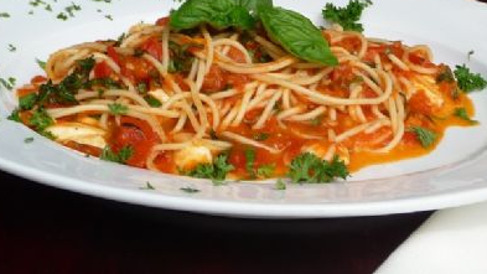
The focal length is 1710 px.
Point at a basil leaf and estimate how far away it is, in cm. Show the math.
Position in the image: (211, 13)
Endpoints: (172, 13), (249, 14)
Apparent size = √((249 - 172)² + (14 - 13)²) = 77 px
Real size ≈ 3.7 cm
Distance = focal length × real size / apparent size = 1710 × 3.7 / 77 = 82.2 cm
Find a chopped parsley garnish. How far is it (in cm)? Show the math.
Position in the image: (316, 169)
Endpoints: (289, 169), (348, 171)
Apparent size = √((348 - 289)² + (171 - 169)²) = 59 px
Real size ≈ 2.6 cm
Distance = focal length × real size / apparent size = 1710 × 2.6 / 59 = 75.4 cm
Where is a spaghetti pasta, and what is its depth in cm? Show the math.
Position in the image: (245, 92)
Endpoints: (19, 88), (469, 99)
Apparent size = √((469 - 19)² + (99 - 88)²) = 450 px
Real size ≈ 21.8 cm
Distance = focal length × real size / apparent size = 1710 × 21.8 / 450 = 82.8 cm
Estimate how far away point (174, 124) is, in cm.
80.8
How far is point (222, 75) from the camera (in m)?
0.833
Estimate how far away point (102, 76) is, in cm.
82.7
